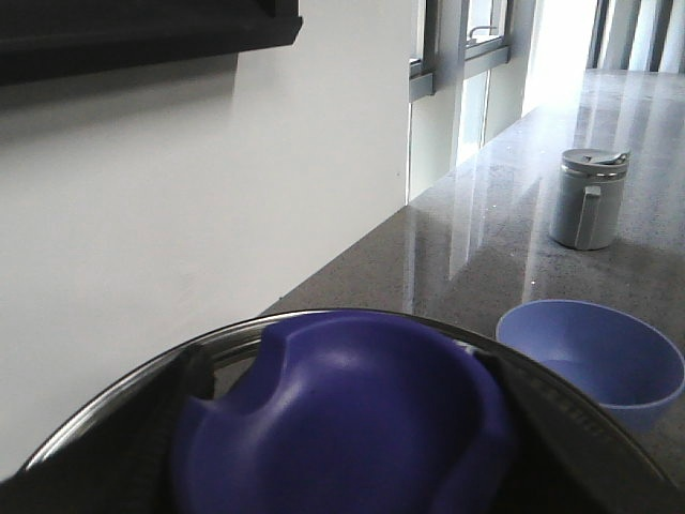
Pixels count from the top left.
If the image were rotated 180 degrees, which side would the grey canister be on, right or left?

left

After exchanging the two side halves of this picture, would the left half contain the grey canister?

yes

